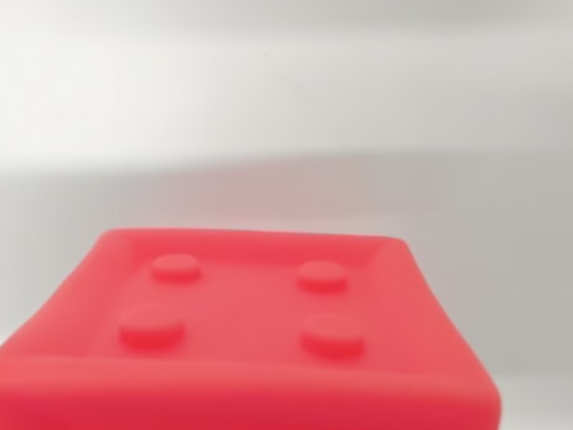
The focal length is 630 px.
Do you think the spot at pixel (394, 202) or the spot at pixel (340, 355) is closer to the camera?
the spot at pixel (340, 355)

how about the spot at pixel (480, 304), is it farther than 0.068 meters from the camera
yes

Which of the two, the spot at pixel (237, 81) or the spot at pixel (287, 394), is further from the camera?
the spot at pixel (237, 81)

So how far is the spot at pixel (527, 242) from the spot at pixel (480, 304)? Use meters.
0.019 meters

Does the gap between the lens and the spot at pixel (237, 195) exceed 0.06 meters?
yes

